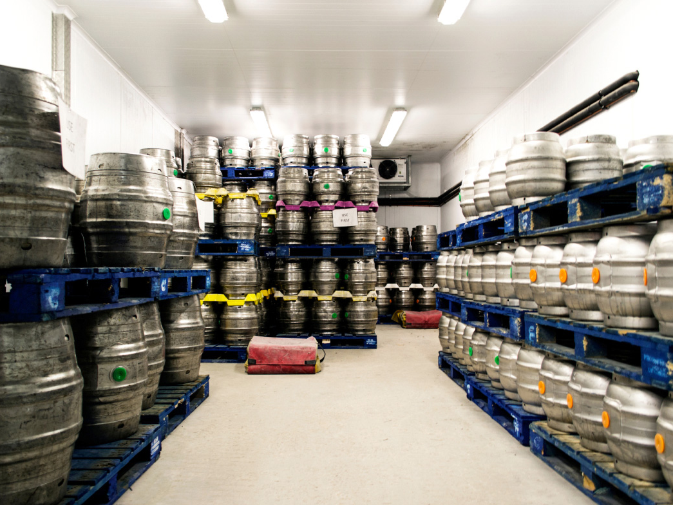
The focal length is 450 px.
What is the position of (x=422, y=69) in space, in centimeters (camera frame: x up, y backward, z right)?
(300, -735, 140)

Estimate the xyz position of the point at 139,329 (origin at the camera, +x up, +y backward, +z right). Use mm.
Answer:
(-528, -3067, -1353)

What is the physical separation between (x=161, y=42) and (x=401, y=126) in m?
5.67

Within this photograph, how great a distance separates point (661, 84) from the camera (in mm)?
4412

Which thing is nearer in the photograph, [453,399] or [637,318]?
[637,318]

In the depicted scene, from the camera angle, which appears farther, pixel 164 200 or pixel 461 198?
pixel 461 198

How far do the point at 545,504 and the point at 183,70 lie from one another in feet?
24.7

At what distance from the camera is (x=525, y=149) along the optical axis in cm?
353

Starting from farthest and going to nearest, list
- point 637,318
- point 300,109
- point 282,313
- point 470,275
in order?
point 300,109 → point 282,313 → point 470,275 → point 637,318

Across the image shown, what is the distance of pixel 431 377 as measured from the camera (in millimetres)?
5656

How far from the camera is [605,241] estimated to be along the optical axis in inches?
101

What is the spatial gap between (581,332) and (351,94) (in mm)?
6770

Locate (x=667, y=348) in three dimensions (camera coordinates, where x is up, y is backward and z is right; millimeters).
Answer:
(-443, -2071, 1522)

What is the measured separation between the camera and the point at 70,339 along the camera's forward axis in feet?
7.42

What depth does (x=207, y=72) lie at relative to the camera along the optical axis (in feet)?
24.6

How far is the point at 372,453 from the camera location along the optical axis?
3348 millimetres

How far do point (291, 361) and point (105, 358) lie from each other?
3.18 m

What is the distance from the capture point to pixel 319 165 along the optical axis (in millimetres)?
9037

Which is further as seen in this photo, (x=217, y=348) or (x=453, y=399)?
(x=217, y=348)

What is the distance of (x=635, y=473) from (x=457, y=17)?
5.14 metres

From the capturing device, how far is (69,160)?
2.18 meters

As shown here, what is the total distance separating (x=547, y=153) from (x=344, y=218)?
439cm

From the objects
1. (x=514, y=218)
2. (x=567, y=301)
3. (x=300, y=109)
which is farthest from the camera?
(x=300, y=109)
